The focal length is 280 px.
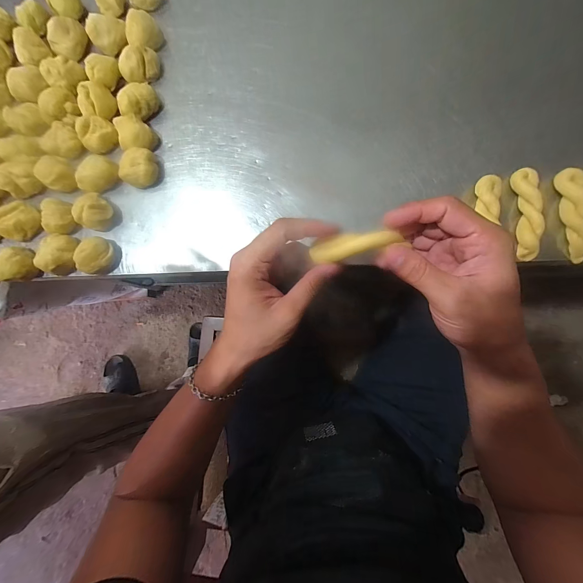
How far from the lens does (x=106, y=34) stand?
35.5cm

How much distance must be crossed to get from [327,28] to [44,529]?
5.655ft

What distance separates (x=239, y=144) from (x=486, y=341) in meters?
0.339

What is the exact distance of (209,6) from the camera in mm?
371

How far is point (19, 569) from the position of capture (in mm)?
1024

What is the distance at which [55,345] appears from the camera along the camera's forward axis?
1138 mm

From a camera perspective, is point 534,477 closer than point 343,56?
Yes

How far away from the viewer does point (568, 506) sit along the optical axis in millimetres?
241

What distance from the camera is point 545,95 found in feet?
1.075

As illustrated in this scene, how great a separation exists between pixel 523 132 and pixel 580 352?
111.6 cm

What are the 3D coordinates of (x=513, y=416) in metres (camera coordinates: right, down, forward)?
(0.204, 0.115, 0.253)

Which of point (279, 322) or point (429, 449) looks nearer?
point (279, 322)

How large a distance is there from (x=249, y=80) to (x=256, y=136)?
7.9 cm

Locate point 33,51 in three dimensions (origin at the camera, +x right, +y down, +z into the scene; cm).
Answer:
(-33.5, -31.2, 35.8)

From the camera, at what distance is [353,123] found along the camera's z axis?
0.340 meters

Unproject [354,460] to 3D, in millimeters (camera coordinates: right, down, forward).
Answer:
(90, 242, 394)

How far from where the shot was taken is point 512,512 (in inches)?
11.59

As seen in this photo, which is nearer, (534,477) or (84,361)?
(534,477)

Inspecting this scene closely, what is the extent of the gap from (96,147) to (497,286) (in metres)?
0.458

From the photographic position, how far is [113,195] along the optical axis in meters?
0.351

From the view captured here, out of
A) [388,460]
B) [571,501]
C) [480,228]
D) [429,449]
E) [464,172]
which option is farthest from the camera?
[429,449]

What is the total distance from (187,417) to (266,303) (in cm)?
17.7

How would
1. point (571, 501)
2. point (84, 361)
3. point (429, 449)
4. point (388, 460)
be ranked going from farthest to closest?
point (84, 361)
point (429, 449)
point (388, 460)
point (571, 501)
